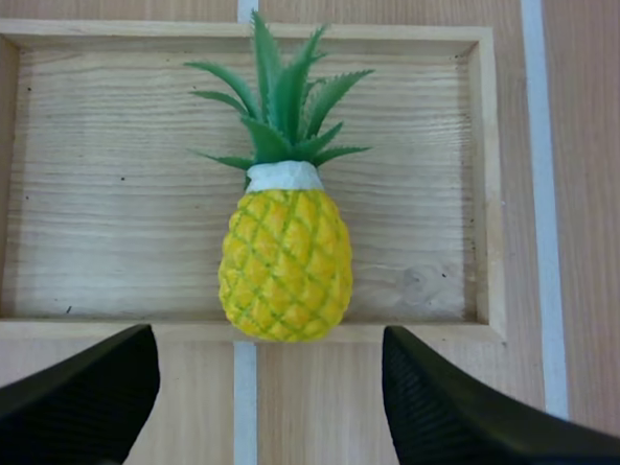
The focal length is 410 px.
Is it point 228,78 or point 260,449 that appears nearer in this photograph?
point 228,78

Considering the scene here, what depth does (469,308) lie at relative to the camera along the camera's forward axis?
0.679 ft

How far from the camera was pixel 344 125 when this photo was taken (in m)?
0.217

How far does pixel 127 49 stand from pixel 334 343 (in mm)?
192

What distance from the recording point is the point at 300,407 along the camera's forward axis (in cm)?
21.2

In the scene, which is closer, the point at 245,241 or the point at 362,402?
the point at 245,241

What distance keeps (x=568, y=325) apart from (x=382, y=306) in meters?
0.102

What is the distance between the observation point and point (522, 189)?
8.70 inches

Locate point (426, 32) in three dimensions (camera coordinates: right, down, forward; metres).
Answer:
(0.059, -0.102, 0.205)

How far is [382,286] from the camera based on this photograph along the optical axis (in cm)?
20.9

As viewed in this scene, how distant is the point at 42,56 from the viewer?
0.722 ft

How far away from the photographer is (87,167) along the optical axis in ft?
0.708

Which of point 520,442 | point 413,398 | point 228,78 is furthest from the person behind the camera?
point 228,78

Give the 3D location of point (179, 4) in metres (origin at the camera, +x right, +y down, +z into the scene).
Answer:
(-0.075, -0.131, 0.232)

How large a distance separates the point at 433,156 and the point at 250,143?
97 mm

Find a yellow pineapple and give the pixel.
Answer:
(286, 261)

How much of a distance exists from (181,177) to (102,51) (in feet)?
0.270

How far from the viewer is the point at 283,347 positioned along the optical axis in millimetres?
215
